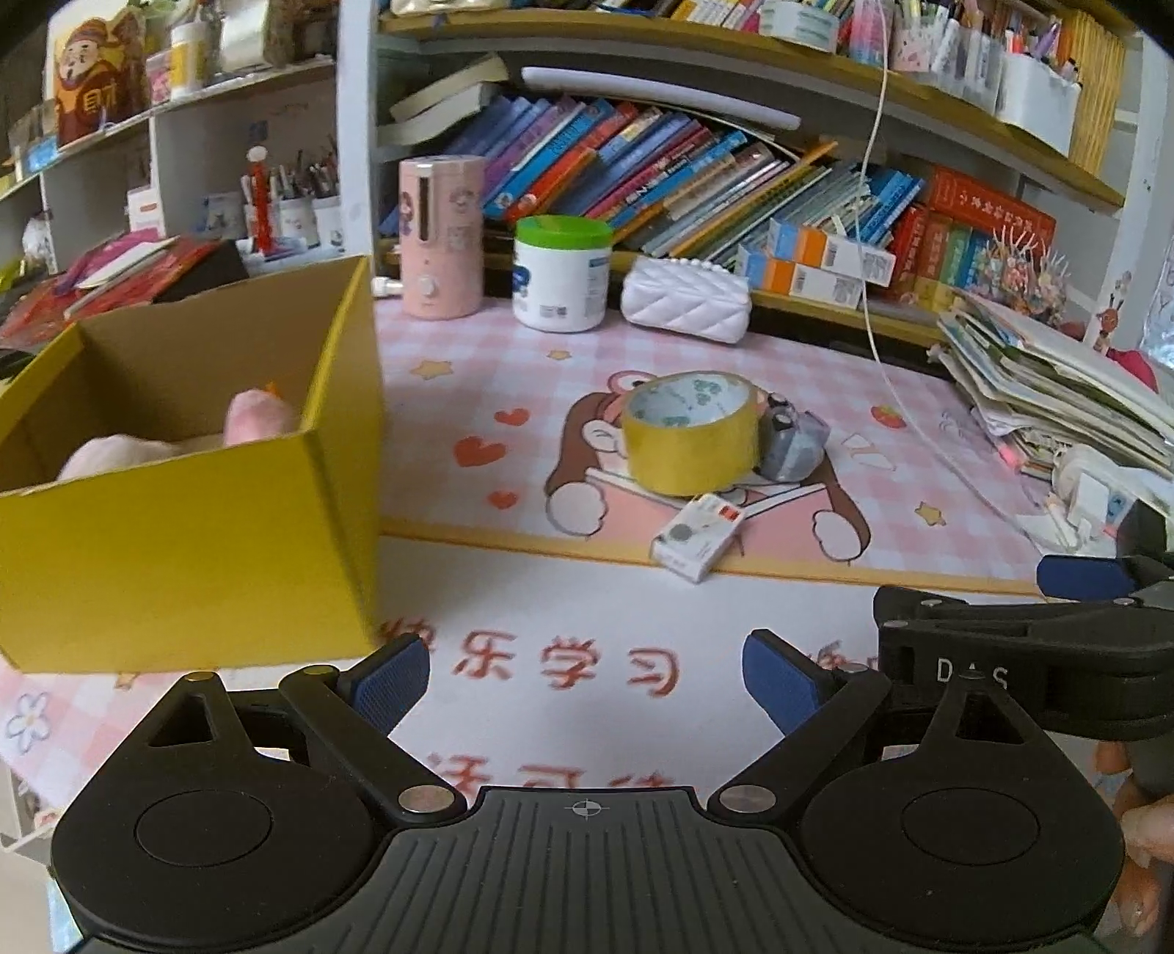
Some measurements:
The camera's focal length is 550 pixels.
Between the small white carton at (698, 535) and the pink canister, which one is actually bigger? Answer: The pink canister.
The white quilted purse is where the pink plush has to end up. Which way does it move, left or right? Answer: Right.
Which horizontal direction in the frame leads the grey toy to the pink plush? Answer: Left.
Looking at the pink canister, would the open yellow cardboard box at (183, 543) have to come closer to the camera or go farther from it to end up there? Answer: Farther.
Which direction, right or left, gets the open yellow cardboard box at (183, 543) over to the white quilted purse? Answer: Right.
